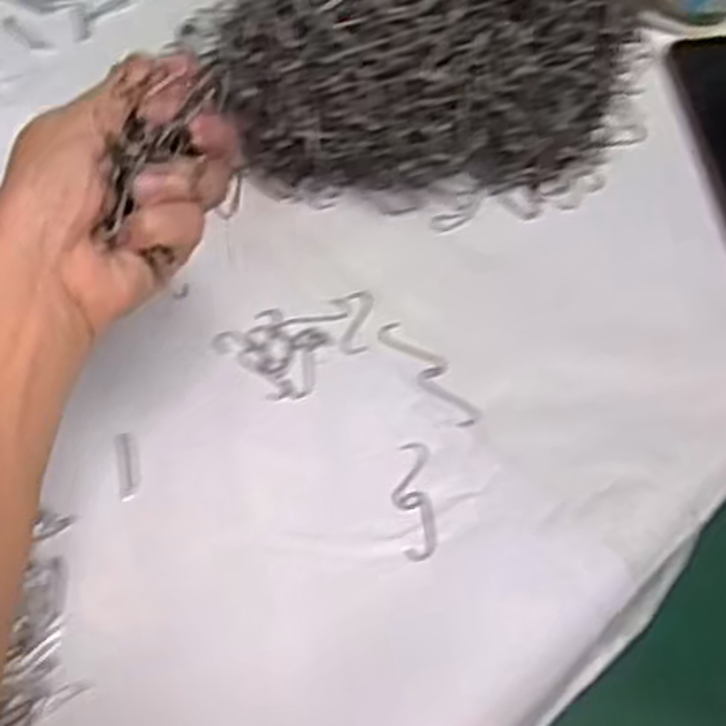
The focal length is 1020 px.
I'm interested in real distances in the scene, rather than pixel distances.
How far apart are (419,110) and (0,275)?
0.788 ft

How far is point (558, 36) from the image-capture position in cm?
51.4

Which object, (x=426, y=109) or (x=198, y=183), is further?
(x=426, y=109)

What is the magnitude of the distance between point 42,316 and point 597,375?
289 mm

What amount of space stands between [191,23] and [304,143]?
0.14m

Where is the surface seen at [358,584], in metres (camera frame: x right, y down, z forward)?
(-0.002, 0.101, 0.462)

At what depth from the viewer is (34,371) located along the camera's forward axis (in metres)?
0.35

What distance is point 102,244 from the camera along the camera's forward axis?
0.38 meters

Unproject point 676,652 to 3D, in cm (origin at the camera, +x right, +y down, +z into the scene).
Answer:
(38.7, 35.8, 126.4)

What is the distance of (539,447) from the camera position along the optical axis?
0.51m

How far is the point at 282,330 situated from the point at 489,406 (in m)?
0.11

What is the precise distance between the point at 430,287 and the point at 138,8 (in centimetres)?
25.2

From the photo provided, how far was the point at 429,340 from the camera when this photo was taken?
0.53 meters

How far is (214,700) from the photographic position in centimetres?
42.7

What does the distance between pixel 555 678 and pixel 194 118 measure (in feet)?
0.95

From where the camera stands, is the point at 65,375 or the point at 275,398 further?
the point at 275,398

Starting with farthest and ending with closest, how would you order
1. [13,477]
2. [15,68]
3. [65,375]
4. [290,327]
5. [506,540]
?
[15,68] → [290,327] → [506,540] → [65,375] → [13,477]

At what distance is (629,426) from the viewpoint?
523 millimetres

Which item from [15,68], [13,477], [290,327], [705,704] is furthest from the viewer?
[705,704]

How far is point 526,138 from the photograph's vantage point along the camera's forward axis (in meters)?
0.56

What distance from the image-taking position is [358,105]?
0.52 meters

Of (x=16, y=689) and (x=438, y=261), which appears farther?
(x=438, y=261)

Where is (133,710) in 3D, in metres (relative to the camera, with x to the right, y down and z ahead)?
(-0.099, 0.150, 0.422)
